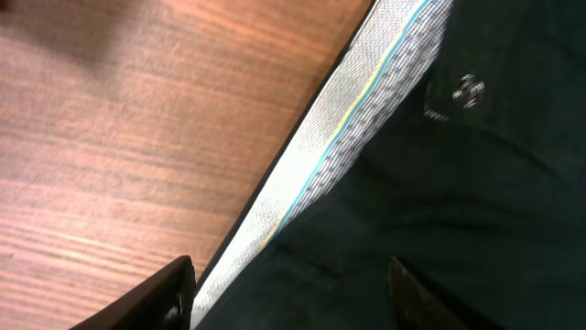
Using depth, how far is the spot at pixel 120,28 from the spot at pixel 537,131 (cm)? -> 22.1 centimeters.
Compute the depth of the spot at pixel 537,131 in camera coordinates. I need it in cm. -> 16.6 centimeters.
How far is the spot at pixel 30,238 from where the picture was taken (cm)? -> 15.7 centimeters.
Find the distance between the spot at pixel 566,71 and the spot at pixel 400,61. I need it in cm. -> 9.6 centimeters.
